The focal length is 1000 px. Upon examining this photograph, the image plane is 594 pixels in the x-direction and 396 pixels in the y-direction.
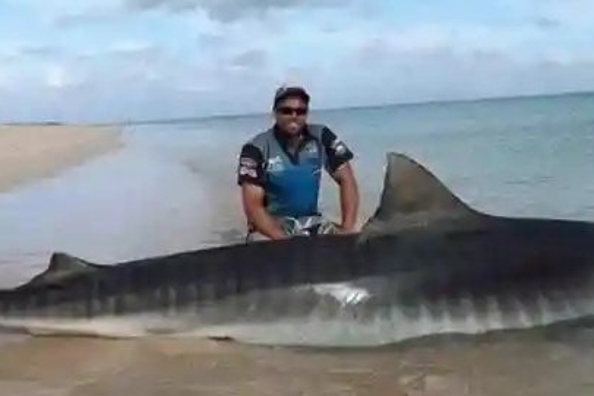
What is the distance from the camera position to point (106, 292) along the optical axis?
5.08 metres

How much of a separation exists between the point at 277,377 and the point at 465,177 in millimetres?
14210

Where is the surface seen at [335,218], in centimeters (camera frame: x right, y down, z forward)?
(48, 25, 1246)

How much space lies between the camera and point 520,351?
16.4 feet

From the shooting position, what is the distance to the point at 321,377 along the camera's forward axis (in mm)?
4663

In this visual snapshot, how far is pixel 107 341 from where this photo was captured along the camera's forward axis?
16.7 feet

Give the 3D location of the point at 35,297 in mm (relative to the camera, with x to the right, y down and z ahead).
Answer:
(-1321, 504, 5037)

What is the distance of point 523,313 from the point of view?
5237 mm

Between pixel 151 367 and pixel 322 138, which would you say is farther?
pixel 322 138

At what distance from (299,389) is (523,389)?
988 mm

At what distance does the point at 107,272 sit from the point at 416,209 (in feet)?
5.45

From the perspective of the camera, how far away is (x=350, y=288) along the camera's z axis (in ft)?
16.7

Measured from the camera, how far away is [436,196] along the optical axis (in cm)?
541

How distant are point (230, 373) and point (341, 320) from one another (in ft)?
2.23

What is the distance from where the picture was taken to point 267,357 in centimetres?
498

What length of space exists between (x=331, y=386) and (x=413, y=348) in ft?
2.26

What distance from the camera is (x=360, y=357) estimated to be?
4.98 metres

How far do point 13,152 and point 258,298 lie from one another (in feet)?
79.1

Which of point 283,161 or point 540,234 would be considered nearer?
point 540,234

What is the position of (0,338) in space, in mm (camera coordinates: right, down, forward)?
(-1594, 756, 5353)

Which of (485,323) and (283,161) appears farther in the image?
(283,161)
